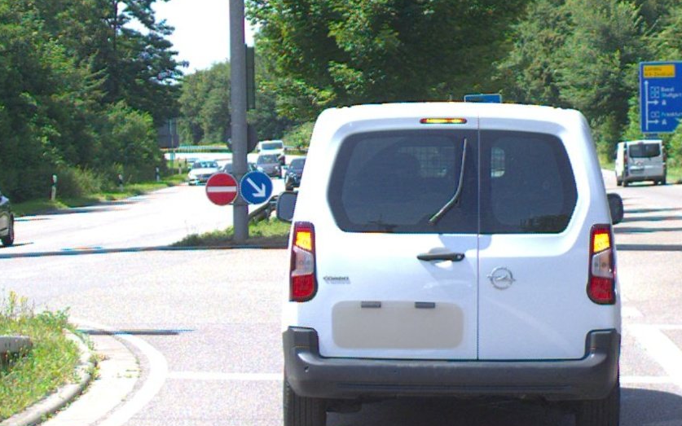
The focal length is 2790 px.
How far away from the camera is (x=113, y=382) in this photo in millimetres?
18626

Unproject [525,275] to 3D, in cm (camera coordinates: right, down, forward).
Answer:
(94, 32, 1422)

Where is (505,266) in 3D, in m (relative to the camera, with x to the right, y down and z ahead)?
(0.84, 0.27, 14.27)

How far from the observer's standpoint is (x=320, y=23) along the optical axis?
5662cm

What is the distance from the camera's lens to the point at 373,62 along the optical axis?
5635cm

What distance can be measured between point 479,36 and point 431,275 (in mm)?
42928

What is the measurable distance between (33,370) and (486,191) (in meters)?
4.47

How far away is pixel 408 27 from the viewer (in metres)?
56.3

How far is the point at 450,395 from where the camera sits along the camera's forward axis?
1424 cm

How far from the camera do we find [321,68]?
57794mm

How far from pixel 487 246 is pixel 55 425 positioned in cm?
288

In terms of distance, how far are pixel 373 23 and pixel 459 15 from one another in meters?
1.74

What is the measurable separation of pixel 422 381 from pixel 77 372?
4.46m

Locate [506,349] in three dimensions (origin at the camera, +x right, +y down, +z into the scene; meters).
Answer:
(0.85, 0.69, 14.28)

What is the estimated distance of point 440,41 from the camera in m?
56.9

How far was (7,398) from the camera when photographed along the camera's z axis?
52.6 ft

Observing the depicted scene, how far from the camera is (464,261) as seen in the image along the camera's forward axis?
1417 cm
